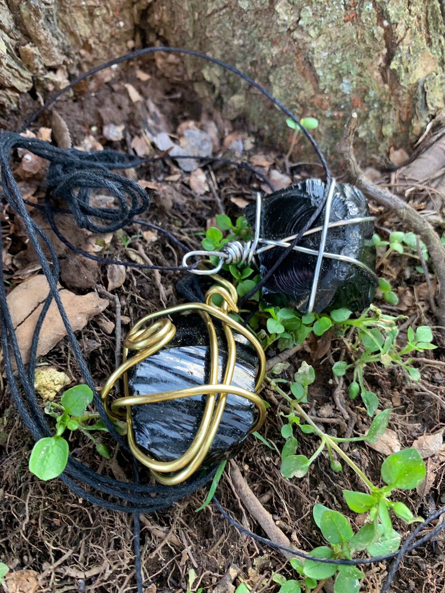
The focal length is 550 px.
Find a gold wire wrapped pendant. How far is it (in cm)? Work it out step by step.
Pixel: (204, 394)
Endpoints: (159, 481), (222, 278)
Apparent size = sqrt((222 - 159)^2 + (481 - 278)^2) = 213 px
Real size: about 5.5 cm
Depth = focal length * real size / apparent size = 550 * 5.5 / 213 = 14.2 cm
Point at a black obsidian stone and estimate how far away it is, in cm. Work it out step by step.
Pixel: (187, 412)
Endpoints: (168, 461), (213, 319)
Apparent size = sqrt((213 - 168)^2 + (461 - 319)^2) = 149 px
Real size: about 3.8 cm
Depth = focal length * real size / apparent size = 550 * 3.8 / 149 = 14.0 cm
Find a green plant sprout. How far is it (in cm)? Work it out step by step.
Pixel: (70, 420)
Endpoints: (38, 477), (89, 388)
Apparent size = sqrt((89 - 38)^2 + (477 - 388)^2) = 103 px
Real size: about 2.6 cm
Depth = focal length * real size / apparent size = 550 * 2.6 / 103 = 13.9 cm
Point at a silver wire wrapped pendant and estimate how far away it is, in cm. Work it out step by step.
Pixel: (305, 255)
Endpoints: (286, 187), (352, 309)
Apparent size = sqrt((352 - 286)^2 + (309 - 187)^2) = 139 px
Real size: about 4.1 cm
Depth = focal length * real size / apparent size = 550 * 4.1 / 139 = 16.2 cm
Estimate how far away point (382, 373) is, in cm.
17.4
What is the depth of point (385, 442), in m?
0.162
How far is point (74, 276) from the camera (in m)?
0.168
